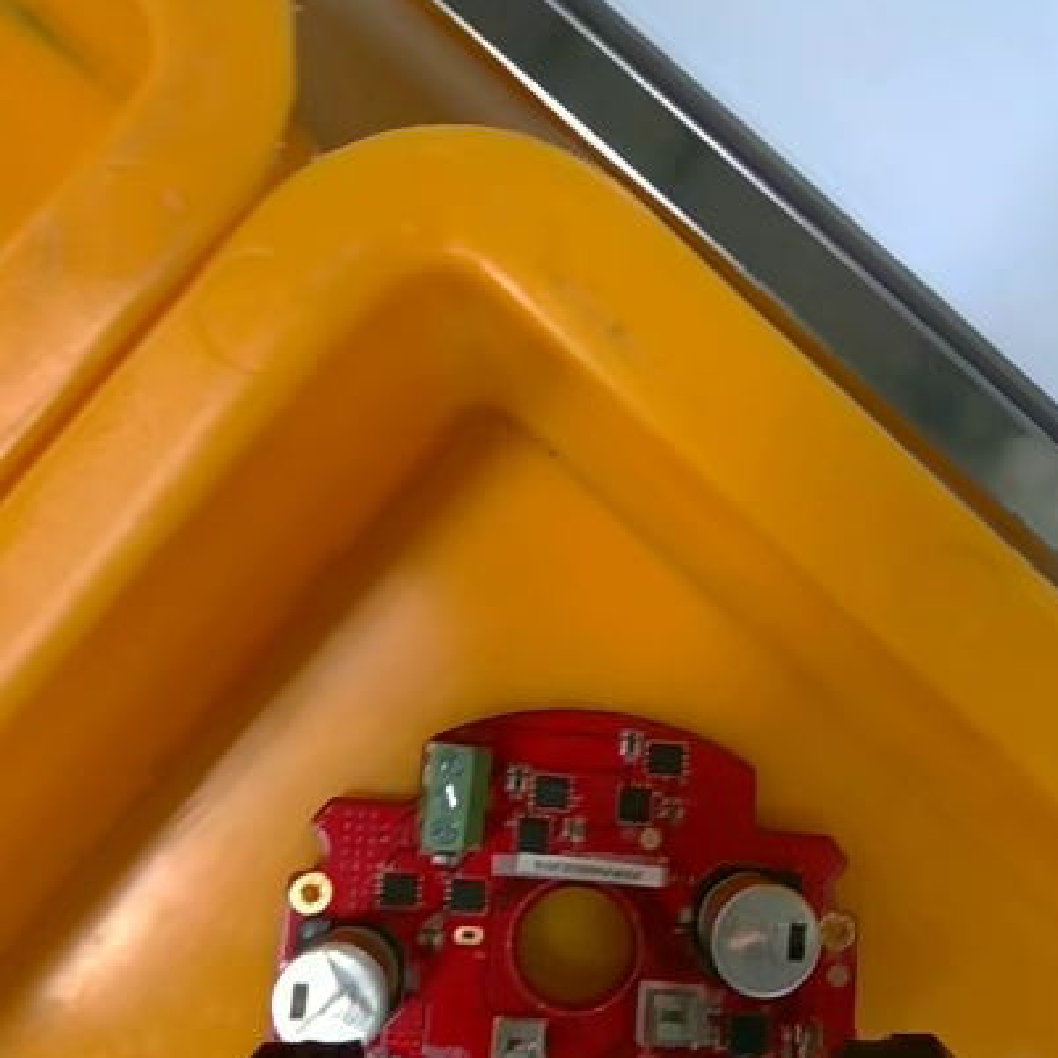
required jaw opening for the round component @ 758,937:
0.017m
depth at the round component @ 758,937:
0.150m
